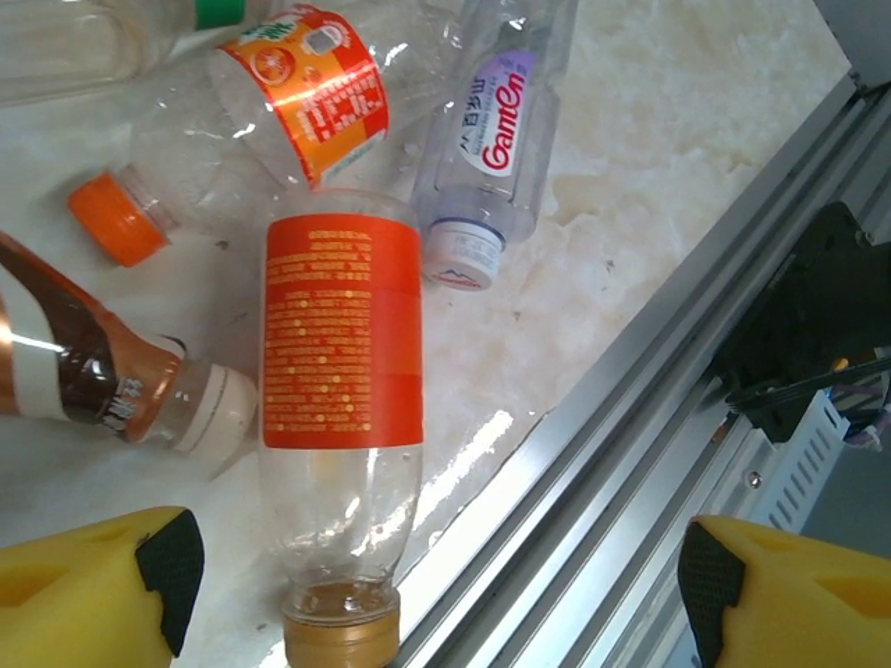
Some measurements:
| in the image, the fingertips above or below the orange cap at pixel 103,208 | Below |
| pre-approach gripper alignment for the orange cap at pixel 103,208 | Left: 11 centimeters / up: 3 centimeters |
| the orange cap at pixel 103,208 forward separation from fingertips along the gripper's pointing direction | 11 centimeters |
